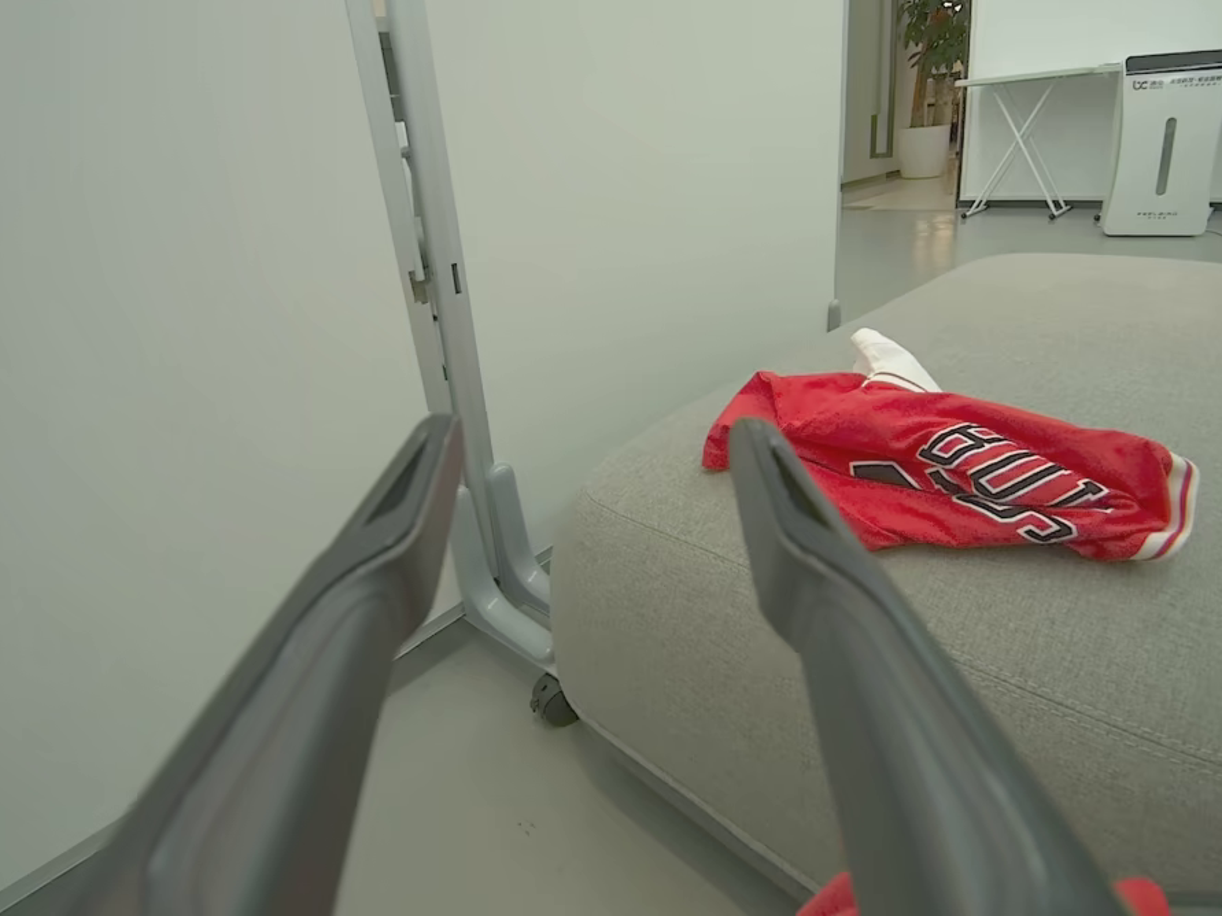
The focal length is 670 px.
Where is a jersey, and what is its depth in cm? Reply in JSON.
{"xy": [962, 476], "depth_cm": 40.2}
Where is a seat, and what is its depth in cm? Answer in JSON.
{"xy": [1070, 641], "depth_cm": 34.1}
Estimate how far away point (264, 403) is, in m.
0.620
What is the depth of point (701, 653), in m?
0.461
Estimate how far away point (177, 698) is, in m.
0.608
